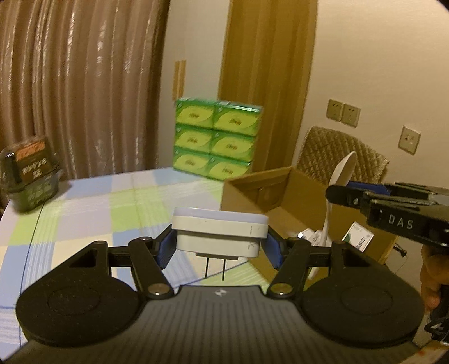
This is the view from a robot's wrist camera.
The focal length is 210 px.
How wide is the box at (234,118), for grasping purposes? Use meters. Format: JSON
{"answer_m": 0.086}
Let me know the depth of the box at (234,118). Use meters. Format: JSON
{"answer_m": 0.598}
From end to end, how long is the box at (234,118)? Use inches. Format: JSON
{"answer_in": 5.3}
